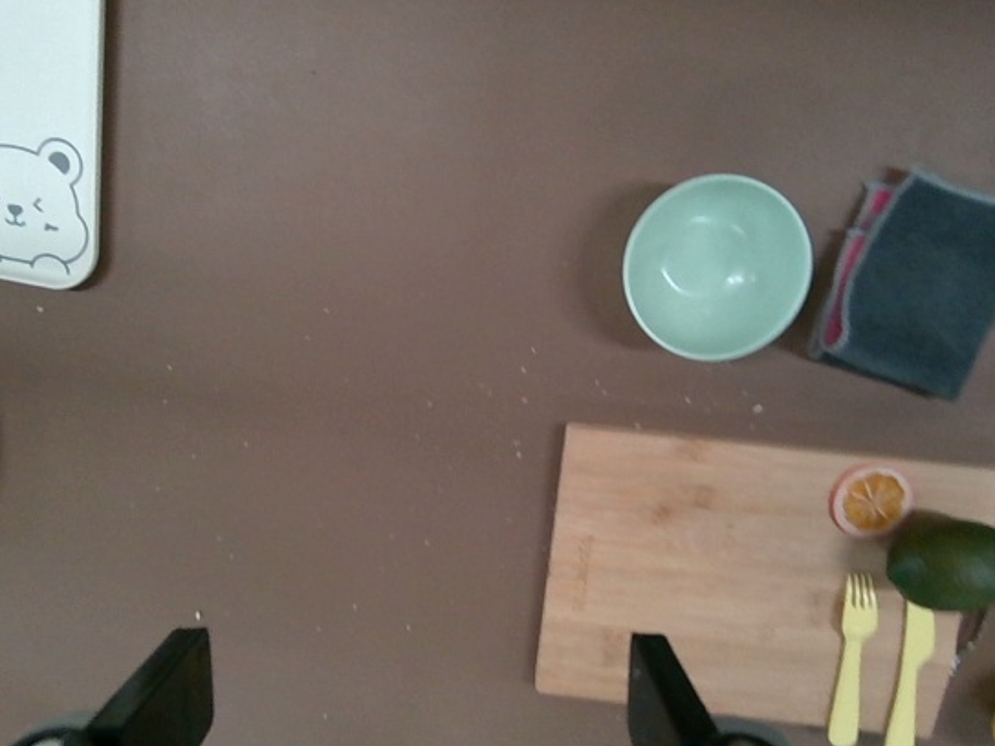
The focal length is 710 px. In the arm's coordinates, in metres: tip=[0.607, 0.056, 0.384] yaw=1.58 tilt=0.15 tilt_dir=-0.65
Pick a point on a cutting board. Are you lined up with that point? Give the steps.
Cutting board: pixel (702, 543)
Where the gripper would land: (501, 350)
Gap right in the picture ≈ 0.156 m
Gap up in the picture ≈ -0.150 m
Picture right, in the arm's axes = (cos(yaw), sin(yaw)) = (cos(1.58), sin(1.58)) = (-0.009, 1.000)
Picture up, in the arm's axes = (-sin(yaw), cos(yaw)) = (-1.000, -0.009)
Move = gap right × picture right + gap up × picture up = 0.156 × (-0.009, 1.000) + (-0.150) × (-1.000, -0.009) = (0.149, 0.157) m
Goal = tip + move = (0.607, 0.056) + (0.149, 0.157) = (0.756, 0.213) m
Length of the move = √(0.149² + 0.157²) = 0.216 m
Lined up (within 0.02 m)? 0.216 ≥ 0.02, so no
